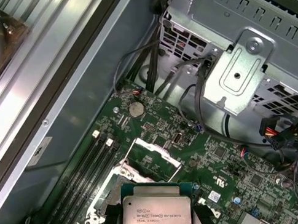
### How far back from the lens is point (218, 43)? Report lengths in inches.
10.0

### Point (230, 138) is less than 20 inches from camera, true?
yes

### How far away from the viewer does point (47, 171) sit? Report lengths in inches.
10.3

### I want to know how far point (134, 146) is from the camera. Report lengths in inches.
12.7

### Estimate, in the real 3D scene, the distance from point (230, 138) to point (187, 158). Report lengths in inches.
2.4

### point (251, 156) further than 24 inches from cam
no

